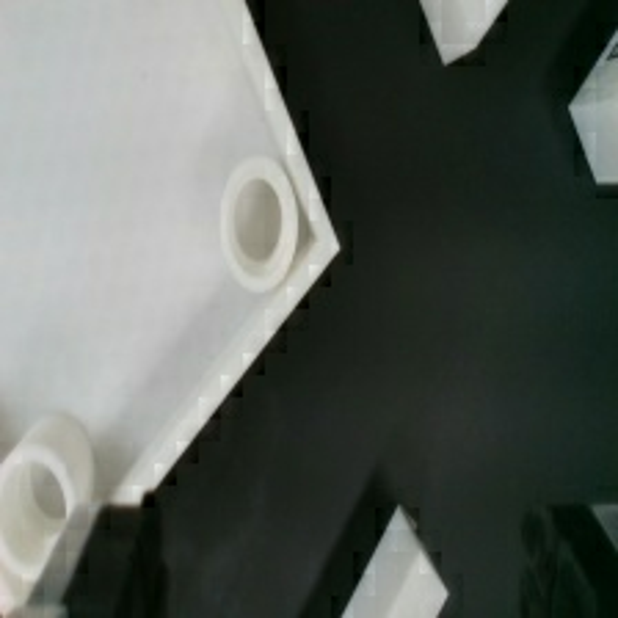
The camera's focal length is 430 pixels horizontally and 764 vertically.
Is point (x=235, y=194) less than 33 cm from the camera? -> Yep.
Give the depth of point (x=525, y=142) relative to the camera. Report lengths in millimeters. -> 234 mm.
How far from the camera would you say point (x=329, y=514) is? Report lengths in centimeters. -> 23.0 cm.
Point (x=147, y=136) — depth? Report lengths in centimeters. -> 19.8 cm.
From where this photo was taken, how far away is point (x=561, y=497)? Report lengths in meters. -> 0.255 m.
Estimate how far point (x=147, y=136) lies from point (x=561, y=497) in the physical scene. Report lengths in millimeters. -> 251 mm.
